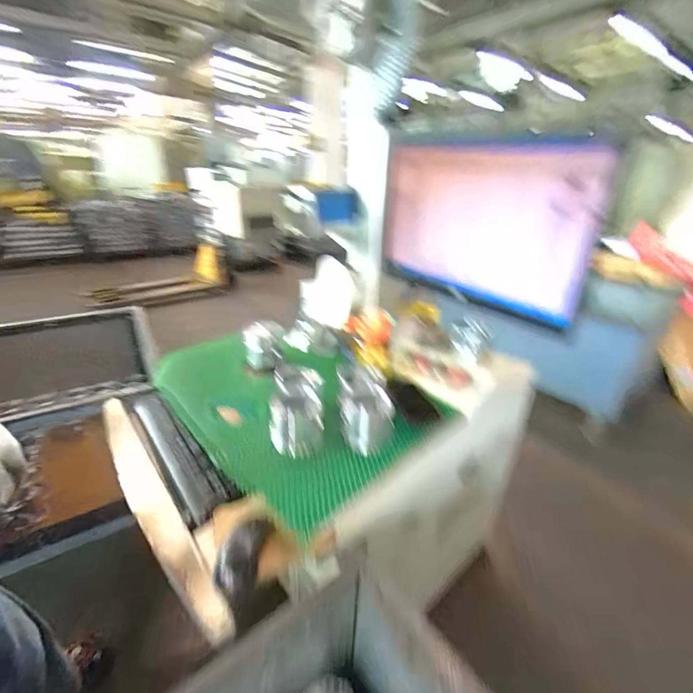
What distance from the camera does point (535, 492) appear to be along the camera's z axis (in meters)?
2.06

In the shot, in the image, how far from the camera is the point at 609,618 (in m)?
1.68

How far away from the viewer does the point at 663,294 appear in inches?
76.74

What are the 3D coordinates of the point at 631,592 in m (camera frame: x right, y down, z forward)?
(1.349, 1.166, 1.683)

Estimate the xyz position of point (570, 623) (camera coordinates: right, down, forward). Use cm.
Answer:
(109.8, 135.3, 173.7)

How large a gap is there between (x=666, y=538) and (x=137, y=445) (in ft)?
7.51

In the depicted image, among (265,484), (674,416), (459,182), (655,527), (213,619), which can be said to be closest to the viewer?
(213,619)

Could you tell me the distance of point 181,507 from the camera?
611mm

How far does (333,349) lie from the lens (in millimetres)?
1055

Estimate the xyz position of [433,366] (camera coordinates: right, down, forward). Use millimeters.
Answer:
(206, 47, 838)

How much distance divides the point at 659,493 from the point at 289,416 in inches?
83.23

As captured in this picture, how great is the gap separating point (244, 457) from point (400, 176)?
0.64m

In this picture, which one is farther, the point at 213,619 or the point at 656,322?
the point at 656,322

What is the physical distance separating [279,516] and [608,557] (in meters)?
2.03

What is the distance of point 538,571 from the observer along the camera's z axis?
75.31 inches

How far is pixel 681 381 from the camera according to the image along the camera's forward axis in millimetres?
1907

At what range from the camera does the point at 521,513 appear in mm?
2065

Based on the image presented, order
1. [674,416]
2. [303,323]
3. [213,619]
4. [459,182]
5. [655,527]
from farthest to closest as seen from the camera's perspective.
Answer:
[674,416] → [655,527] → [303,323] → [459,182] → [213,619]

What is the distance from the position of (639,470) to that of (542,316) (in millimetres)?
1853

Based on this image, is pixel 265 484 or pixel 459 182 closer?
pixel 265 484

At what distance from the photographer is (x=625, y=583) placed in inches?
67.29

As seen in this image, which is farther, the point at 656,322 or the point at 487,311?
the point at 656,322

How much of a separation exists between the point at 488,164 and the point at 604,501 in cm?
202.2
